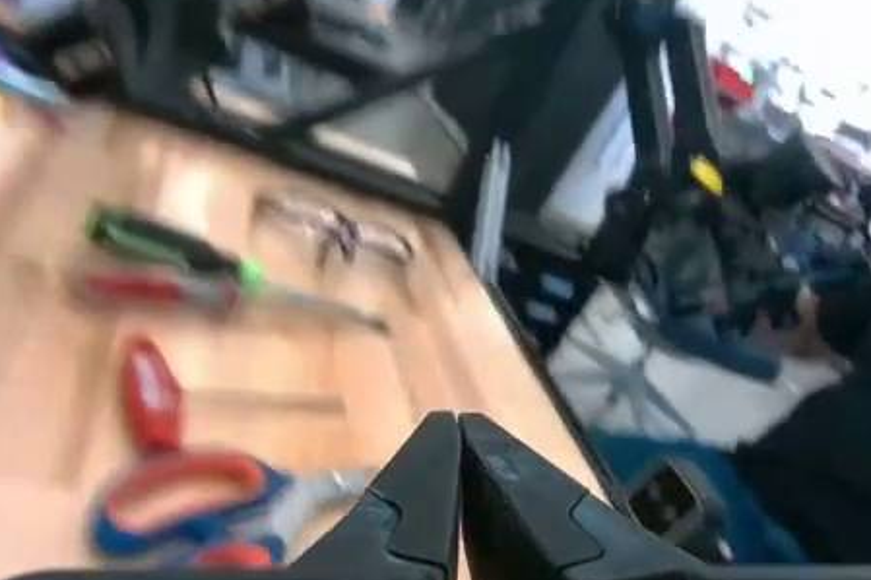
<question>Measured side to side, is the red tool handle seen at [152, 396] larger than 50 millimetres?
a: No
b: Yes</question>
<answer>a</answer>
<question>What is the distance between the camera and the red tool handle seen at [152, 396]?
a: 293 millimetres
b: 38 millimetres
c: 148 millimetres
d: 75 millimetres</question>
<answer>a</answer>
